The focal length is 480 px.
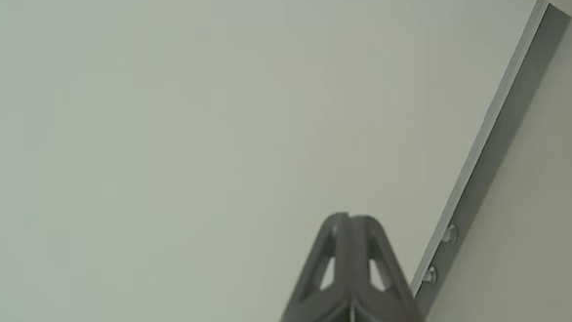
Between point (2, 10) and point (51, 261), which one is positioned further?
point (51, 261)

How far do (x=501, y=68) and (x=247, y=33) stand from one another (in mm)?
372

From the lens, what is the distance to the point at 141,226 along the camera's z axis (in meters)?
0.794

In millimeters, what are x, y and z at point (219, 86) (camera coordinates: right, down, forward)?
(-92, -103, 713)

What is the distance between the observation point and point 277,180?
780 millimetres

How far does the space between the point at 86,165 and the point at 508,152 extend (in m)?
0.663

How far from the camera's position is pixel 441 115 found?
0.745 meters

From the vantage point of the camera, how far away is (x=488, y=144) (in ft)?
2.623

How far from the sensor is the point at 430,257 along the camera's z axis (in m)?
0.865

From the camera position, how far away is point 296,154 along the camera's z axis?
76.4 cm

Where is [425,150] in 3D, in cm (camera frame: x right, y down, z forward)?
(22.5, -1.7, 77.0)

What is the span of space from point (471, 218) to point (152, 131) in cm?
56.3

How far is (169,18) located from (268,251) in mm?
395

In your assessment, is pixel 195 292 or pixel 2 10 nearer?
pixel 2 10

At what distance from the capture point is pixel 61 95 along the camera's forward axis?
697mm

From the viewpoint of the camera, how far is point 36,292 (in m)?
0.819

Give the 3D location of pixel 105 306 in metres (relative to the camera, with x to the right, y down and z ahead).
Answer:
(-0.313, 0.255, 0.850)

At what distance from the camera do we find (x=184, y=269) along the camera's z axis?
0.837 meters

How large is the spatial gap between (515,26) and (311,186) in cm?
38.2
